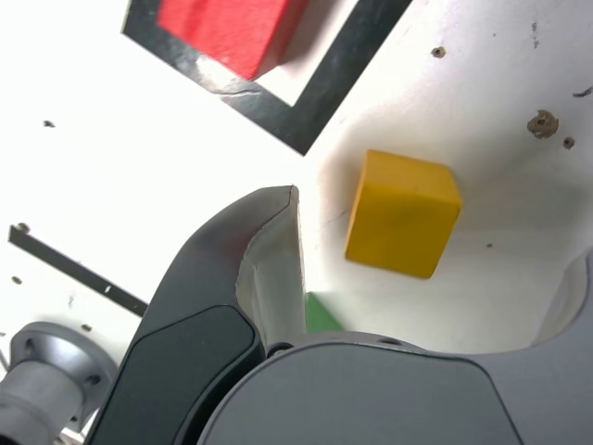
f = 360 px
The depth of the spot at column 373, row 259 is 16.1 centimetres.
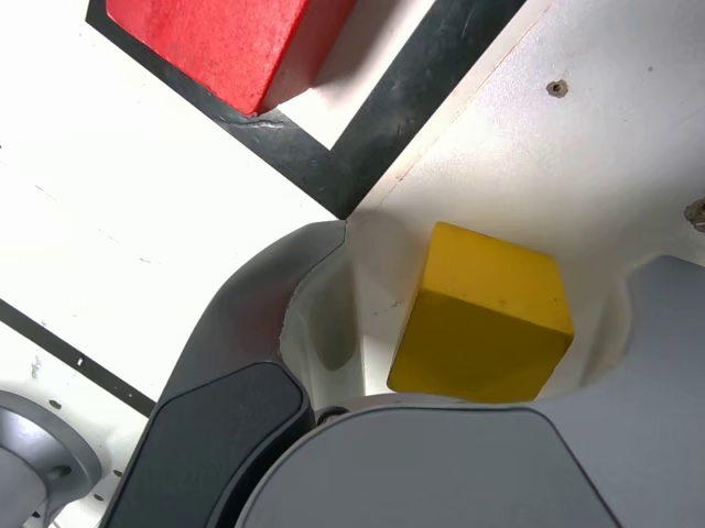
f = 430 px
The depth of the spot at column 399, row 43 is 11.8 centimetres.
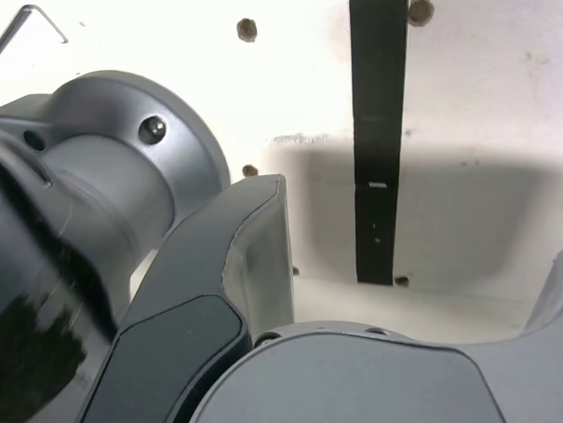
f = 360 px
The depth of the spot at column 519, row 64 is 12.6 centimetres.
